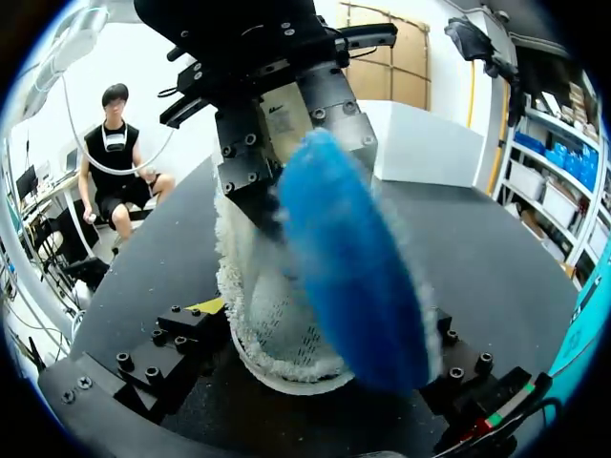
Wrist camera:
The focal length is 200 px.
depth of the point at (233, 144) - 7.9 cm
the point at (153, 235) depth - 18.0 cm
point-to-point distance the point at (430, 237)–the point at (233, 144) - 21.2 cm
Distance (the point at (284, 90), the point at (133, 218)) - 237.4 cm
